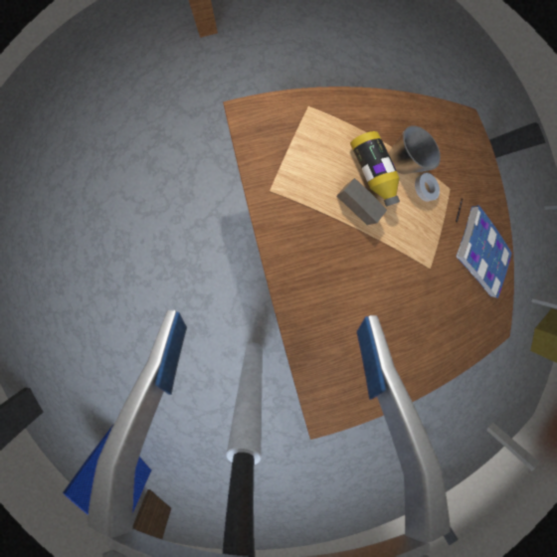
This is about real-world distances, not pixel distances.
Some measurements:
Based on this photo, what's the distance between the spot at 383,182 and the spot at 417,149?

Roughly 14.9 centimetres.

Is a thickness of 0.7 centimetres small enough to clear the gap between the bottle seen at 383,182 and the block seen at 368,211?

Yes.

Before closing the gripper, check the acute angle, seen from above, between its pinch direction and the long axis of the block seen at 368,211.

Roughly 38 deg.

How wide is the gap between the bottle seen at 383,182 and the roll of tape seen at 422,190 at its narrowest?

Roughly 7.0 centimetres.

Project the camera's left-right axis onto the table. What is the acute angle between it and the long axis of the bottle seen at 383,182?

Roughly 68 deg.

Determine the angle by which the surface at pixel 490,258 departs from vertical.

Roughly 90 deg.

